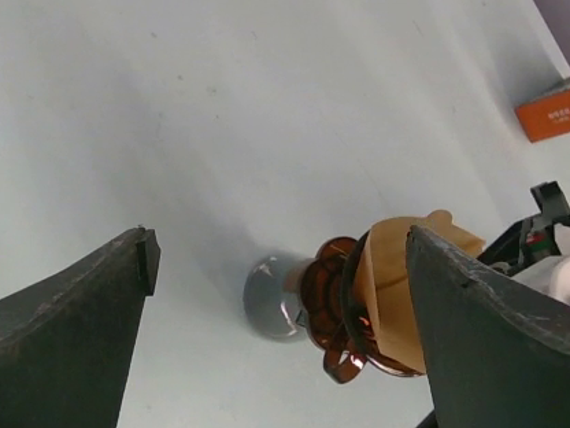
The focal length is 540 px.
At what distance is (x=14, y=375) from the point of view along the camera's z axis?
78mm

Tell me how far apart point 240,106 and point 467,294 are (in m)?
0.49

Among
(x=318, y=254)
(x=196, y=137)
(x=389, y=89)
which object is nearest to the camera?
(x=318, y=254)

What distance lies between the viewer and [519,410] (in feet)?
0.27

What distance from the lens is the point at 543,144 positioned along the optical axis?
0.76m

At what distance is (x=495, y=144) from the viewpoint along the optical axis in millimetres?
723

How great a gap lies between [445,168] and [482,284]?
0.61m

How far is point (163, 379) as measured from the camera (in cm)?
49.8

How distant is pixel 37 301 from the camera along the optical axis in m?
0.10

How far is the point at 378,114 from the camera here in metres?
0.65

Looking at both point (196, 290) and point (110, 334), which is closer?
point (110, 334)

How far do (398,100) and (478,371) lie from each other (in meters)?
0.60

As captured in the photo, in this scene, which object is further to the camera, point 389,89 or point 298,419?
point 389,89

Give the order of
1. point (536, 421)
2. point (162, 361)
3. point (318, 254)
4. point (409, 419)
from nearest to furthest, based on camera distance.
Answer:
point (536, 421)
point (318, 254)
point (162, 361)
point (409, 419)

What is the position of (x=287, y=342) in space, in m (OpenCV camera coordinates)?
(0.002, 0.129, 0.554)

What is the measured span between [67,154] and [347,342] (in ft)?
1.00

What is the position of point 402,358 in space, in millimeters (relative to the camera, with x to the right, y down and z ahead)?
(74, 90, 343)

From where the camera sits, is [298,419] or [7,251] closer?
[7,251]

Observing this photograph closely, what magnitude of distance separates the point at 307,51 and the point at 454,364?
21.66 inches

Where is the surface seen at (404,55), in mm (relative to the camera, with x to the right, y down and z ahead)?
(155, -205, 679)

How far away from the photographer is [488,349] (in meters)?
0.09

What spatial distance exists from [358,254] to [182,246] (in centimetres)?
21.8

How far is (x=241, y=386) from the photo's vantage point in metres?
0.53
